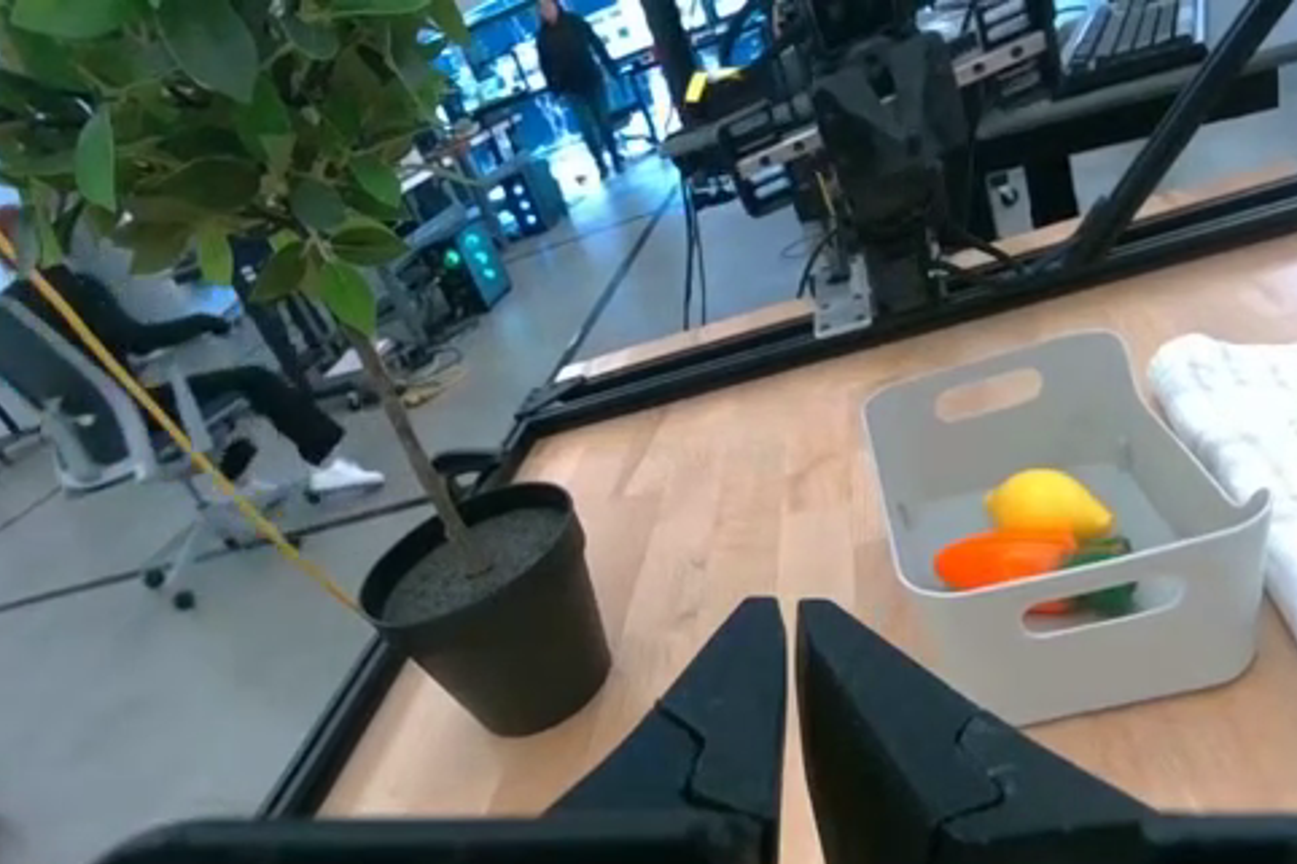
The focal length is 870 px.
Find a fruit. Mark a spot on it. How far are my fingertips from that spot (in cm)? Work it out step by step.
Where the fingertips would meet: at (795, 645), depth ≈ 11.0 cm
Fruit: at (1040, 501), depth ≈ 42.3 cm
Ahead = object depth - fingertip depth = 42.3 - 11.0 = 31.3 cm
Right of the fingertips ≈ 14.8 cm
Down from the fingertips ≈ -1.5 cm
Total distance = √(ahead² + right² + down²) = √(31.3² + 14.8² + (-1.5)²) = 34.7 cm
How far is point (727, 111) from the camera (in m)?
1.132
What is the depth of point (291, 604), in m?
2.697
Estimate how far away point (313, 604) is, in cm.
264.8
